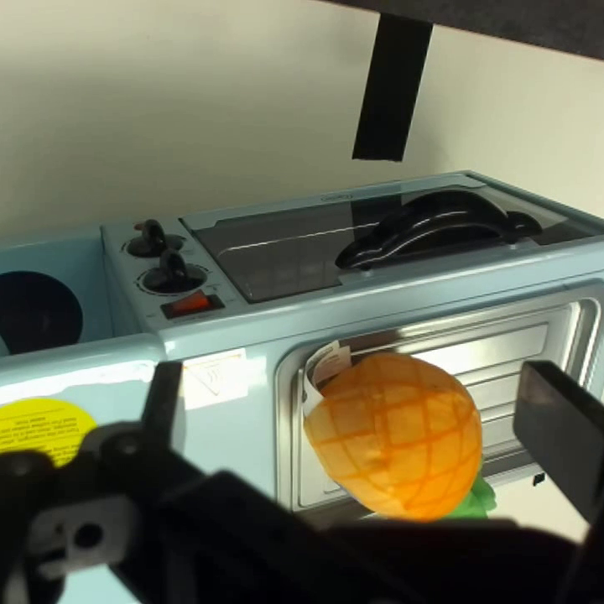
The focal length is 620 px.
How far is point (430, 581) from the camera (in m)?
0.085
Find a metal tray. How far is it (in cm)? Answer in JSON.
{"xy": [591, 310], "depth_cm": 37.8}
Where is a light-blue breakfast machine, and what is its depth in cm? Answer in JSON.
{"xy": [218, 336], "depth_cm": 31.1}
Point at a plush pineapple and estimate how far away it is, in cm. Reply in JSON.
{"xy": [395, 437], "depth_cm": 30.4}
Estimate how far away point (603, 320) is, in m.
0.380
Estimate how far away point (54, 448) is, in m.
0.305
